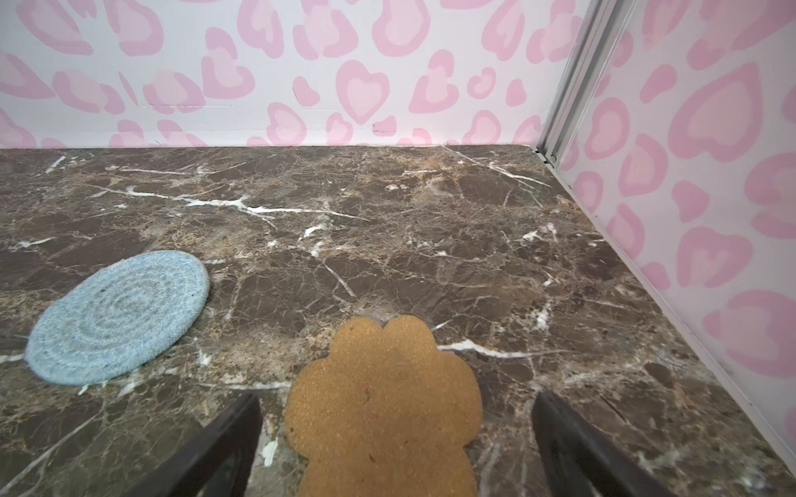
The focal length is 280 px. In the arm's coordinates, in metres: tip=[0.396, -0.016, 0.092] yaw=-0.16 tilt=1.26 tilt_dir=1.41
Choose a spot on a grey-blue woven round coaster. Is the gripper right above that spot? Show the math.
Grey-blue woven round coaster: at (122, 316)
Where the gripper would land: (391, 462)
Gap right in the picture: about -0.194 m
Gap up in the picture: about 0.082 m
Picture right, in the arm's axes = (cos(yaw), sin(yaw)) = (cos(-0.16), sin(-0.16)) = (0.987, -0.159)
Picture up, in the arm's axes = (-sin(yaw), cos(yaw)) = (0.159, 0.987)
Move = gap right * picture right + gap up * picture up = -0.194 * (0.987, -0.159) + 0.082 * (0.159, 0.987) = (-0.178, 0.112) m
Goal = tip + move = (0.396, -0.016) + (-0.178, 0.112) = (0.218, 0.096) m
Length of the move = sqrt((-0.178)^2 + 0.112^2) = 0.210 m
Lined up (within 0.02 m)? 0.210 >= 0.02, so no
